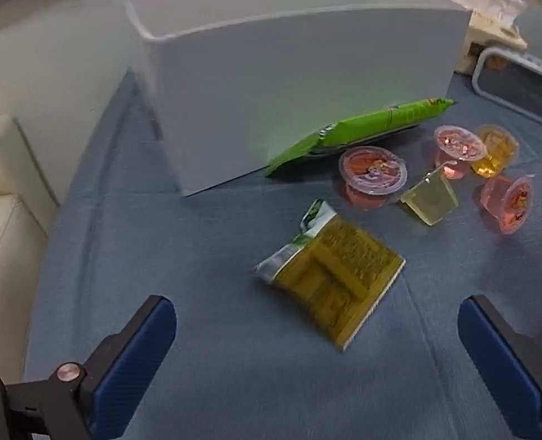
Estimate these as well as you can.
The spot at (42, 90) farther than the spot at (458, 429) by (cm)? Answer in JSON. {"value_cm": 41.0}
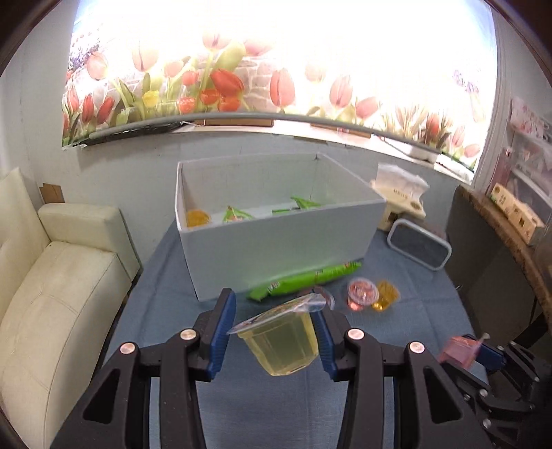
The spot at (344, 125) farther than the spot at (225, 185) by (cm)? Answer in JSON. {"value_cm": 7.3}
